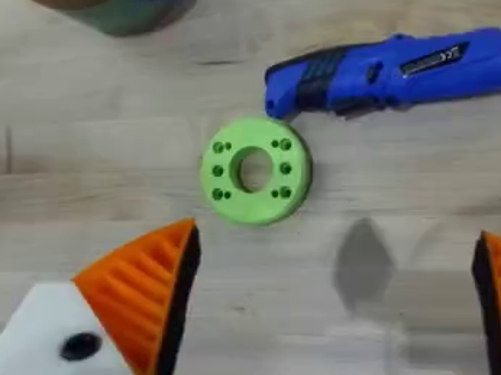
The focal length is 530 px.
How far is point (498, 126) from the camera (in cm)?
40.5
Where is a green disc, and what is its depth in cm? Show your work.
Location: (257, 209)
Endpoints: (201, 164), (309, 178)
Size in the image = sqrt((309 - 201)^2 + (178 - 164)^2) = 109 px
Real size: about 9.1 cm
Distance from the camera = focal length * real size / size in the image = 530 * 9.1 / 109 = 44.2 cm
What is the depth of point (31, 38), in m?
0.51
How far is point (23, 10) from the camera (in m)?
0.51
